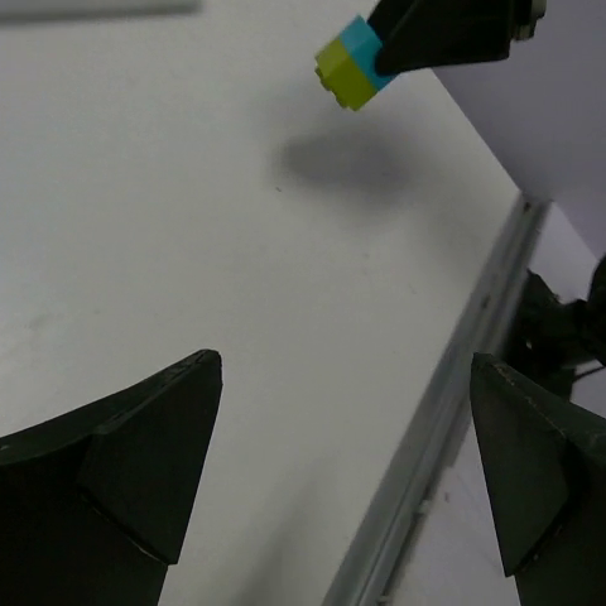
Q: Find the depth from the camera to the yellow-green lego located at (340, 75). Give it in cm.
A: 30.6 centimeters
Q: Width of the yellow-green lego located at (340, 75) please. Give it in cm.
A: 2.3 centimeters
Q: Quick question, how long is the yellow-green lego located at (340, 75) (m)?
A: 0.043 meters
